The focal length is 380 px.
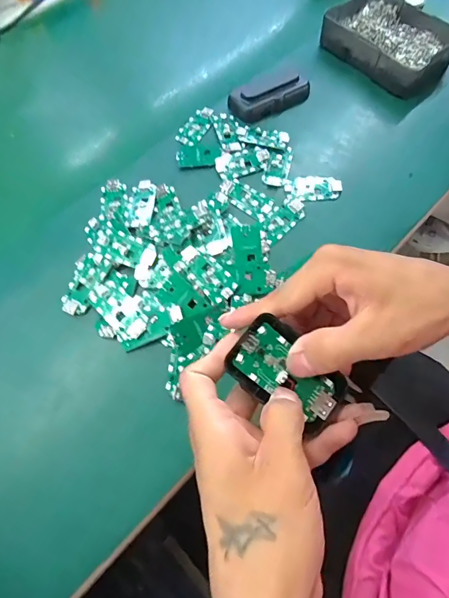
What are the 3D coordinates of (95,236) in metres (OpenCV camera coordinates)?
(-0.140, -0.070, 0.412)

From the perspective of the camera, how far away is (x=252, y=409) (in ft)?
0.81

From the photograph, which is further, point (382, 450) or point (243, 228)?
point (382, 450)

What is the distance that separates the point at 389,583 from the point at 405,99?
549 millimetres

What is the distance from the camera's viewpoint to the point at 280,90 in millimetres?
455

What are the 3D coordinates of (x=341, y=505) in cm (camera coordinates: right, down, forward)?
(14.3, 24.5, 50.3)

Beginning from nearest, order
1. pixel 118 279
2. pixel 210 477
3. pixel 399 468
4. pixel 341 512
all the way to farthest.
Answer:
pixel 210 477 < pixel 118 279 < pixel 399 468 < pixel 341 512

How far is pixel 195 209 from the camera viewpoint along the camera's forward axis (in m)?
0.41

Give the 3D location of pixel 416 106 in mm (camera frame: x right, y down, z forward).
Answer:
(259, -259, 473)

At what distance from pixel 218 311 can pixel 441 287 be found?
20.4cm

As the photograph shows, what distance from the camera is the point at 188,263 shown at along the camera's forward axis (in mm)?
384

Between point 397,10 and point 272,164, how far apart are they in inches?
12.77

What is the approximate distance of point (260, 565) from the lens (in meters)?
0.17

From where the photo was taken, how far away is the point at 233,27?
0.79 metres

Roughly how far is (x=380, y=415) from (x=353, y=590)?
0.998 ft

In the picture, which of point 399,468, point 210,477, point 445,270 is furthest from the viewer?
point 399,468

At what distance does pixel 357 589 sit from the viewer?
42.7 centimetres

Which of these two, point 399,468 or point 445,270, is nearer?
point 445,270

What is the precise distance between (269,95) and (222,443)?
417 mm

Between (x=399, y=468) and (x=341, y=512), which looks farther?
(x=341, y=512)

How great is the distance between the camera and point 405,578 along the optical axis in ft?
1.33

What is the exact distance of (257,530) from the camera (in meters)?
0.18

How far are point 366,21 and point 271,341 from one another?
531mm
